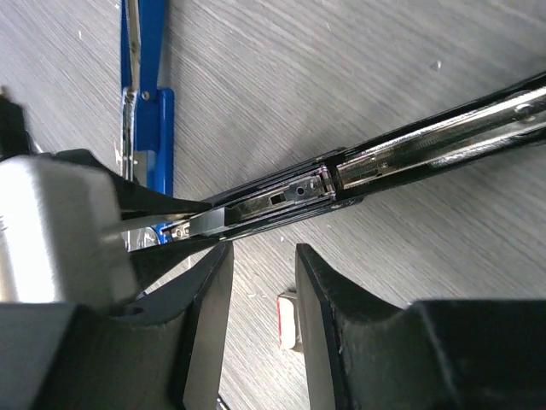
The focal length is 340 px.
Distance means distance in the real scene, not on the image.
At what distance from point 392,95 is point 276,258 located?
124 mm

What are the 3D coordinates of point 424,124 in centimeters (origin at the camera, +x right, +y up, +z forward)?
(6.6, 3.6, 14.1)

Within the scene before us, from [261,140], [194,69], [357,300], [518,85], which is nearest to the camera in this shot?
[357,300]

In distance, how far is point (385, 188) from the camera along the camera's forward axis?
0.154 metres

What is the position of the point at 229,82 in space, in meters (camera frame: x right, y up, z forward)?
(-0.026, 0.084, 0.223)

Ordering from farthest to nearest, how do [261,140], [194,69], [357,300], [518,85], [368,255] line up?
1. [194,69]
2. [261,140]
3. [368,255]
4. [518,85]
5. [357,300]

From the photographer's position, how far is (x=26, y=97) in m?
0.423

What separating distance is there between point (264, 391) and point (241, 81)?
0.767ft

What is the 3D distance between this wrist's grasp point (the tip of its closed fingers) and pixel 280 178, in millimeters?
55

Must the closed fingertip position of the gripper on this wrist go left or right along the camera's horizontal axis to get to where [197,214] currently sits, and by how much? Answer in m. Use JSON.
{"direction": "left", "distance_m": 0.044}

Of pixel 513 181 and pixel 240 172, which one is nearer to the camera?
pixel 513 181

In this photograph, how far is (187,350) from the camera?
0.065 meters

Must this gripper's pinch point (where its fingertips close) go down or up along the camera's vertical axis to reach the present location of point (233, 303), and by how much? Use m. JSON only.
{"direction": "down", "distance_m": 0.057}

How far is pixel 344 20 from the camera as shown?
6.72 inches

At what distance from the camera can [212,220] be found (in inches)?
8.17

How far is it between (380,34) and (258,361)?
0.236 metres

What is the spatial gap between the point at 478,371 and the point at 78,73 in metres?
0.401

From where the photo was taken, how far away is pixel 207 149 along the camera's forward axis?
0.814ft

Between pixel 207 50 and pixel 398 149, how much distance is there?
0.153m

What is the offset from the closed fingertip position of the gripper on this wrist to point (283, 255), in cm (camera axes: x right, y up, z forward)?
(1.2, -1.4, 7.6)

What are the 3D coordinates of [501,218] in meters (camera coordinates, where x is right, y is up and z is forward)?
(0.104, -0.004, 0.148)

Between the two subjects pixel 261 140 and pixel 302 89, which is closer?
pixel 302 89

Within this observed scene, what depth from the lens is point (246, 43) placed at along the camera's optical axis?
20.9 centimetres

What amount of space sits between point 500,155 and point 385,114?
0.054 metres

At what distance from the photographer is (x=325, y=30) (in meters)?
0.178

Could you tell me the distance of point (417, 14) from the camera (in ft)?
0.495

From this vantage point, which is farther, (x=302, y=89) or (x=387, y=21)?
(x=302, y=89)
